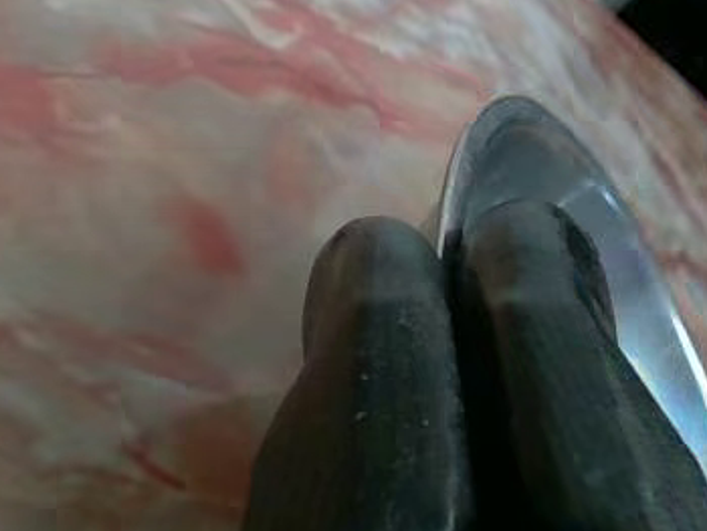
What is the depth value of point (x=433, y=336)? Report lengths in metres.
0.073
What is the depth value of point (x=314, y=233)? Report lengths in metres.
0.233
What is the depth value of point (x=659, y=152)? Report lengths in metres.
0.531
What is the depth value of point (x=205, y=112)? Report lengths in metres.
0.233
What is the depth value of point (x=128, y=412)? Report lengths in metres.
0.161
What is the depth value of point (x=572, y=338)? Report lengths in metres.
0.070
